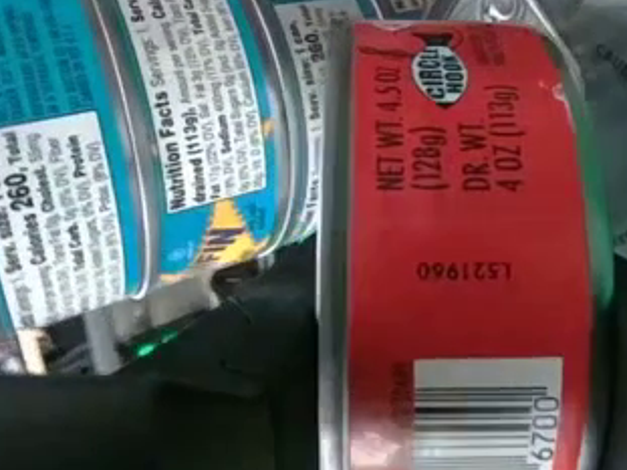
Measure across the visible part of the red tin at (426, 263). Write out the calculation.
Physical span ≈ 3.1 cm
Edge pixels: (331, 263), (597, 263)
Span in the image = 597 - 331 = 266 px
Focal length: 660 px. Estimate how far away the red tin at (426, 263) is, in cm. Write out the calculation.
Distance = focal length × physical span / span in the image = 660 × 3.1 / 266 = 7.7 cm
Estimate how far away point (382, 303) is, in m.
0.074
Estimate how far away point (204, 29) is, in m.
0.129
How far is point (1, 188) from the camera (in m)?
0.113
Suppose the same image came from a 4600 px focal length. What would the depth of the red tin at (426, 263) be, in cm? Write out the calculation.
Distance = focal length × physical span / span in the image = 4600 × 3.1 / 266 = 53.6 cm
